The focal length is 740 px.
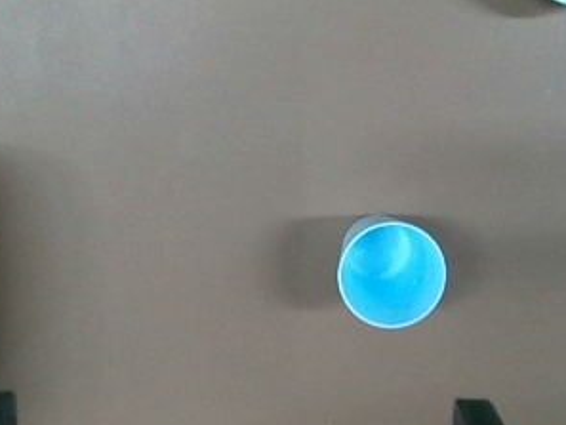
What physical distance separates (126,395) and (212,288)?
11.9cm

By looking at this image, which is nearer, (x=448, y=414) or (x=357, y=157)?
(x=357, y=157)

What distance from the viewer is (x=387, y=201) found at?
1.991 ft

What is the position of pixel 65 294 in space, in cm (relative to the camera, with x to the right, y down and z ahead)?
(-18.2, 6.8, 62.2)

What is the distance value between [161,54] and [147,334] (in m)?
0.233

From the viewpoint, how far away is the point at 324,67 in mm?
586

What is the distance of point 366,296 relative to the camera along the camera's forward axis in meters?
0.579

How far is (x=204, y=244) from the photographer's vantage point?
2.014 feet

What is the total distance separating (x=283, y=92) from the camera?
59.0 cm

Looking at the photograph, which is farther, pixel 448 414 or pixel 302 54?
pixel 448 414

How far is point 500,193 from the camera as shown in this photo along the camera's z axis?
23.80 inches

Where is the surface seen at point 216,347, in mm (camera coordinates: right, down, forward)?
(-56, 113, 631)

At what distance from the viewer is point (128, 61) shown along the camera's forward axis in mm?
586

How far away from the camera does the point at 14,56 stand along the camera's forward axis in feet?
1.921

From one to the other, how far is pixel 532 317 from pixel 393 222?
6.49 inches

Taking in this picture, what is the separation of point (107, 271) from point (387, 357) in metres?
0.245

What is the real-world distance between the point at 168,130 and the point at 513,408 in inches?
14.69

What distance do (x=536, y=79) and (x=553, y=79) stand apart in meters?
0.014

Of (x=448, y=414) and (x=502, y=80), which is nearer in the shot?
(x=502, y=80)

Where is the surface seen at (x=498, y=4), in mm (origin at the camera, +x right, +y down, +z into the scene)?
(171, -165, 576)

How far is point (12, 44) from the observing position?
584 mm
